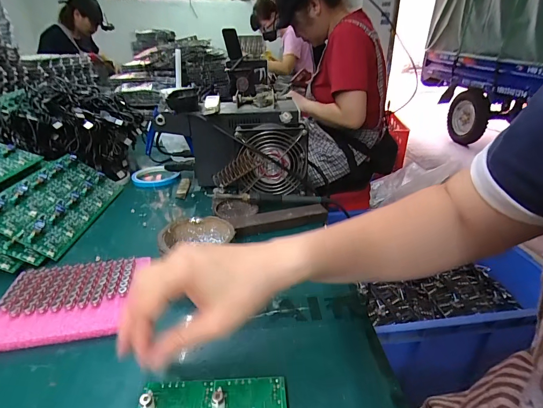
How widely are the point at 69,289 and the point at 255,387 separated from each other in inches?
8.86

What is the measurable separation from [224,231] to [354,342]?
20.5cm

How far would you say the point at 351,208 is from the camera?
125.2 centimetres

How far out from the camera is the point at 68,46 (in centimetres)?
167.3

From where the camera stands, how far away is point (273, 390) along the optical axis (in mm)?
255

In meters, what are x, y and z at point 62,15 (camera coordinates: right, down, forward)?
(-1.125, -1.013, 1.783)

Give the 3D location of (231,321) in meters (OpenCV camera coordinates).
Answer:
(-0.030, 0.087, 0.246)

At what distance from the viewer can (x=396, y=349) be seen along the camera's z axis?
0.755 metres

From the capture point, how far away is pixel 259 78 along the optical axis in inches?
59.59

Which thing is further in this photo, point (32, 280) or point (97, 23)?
point (97, 23)

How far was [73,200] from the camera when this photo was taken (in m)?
0.502

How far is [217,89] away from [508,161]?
0.977 metres

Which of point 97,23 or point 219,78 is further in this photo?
point 97,23

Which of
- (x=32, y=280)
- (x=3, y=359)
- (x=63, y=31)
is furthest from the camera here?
(x=63, y=31)

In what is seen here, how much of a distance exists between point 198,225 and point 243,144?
0.539 ft

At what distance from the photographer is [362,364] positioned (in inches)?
11.27

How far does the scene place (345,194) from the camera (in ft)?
3.956

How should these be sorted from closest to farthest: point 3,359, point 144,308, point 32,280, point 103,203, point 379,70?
point 144,308 < point 3,359 < point 32,280 < point 103,203 < point 379,70

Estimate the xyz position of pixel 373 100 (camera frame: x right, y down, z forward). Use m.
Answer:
(0.322, -0.325, 1.043)

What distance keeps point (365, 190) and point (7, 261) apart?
42.22 inches

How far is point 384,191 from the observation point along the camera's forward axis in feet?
5.578

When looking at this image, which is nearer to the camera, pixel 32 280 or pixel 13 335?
pixel 13 335

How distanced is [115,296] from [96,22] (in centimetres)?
189.7
